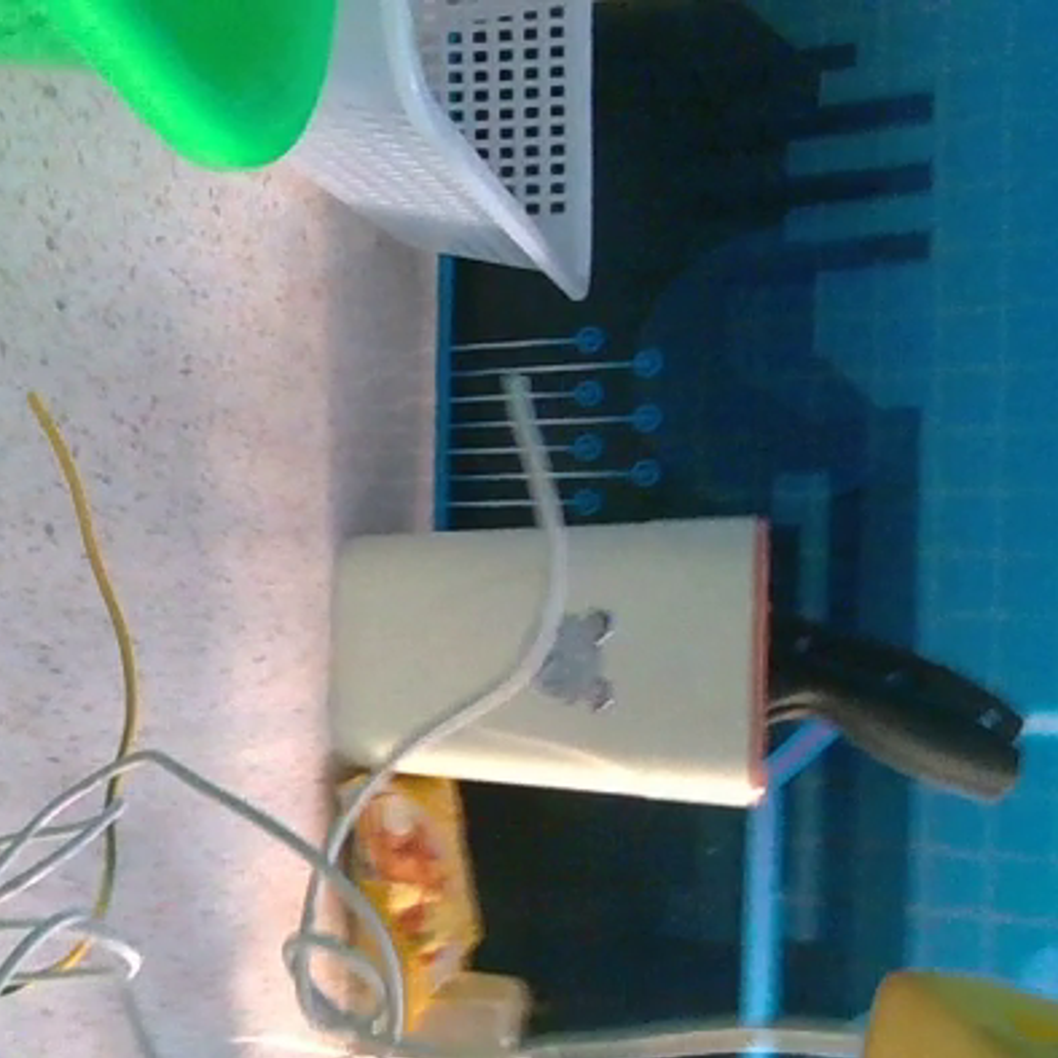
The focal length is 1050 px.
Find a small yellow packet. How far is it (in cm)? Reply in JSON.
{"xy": [406, 857], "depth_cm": 51.9}
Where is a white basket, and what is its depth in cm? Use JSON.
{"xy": [449, 132], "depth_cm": 32.0}
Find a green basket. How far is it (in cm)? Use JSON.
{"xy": [234, 87], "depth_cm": 22.4}
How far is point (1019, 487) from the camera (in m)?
0.622
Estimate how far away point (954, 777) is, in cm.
48.7
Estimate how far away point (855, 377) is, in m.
0.654
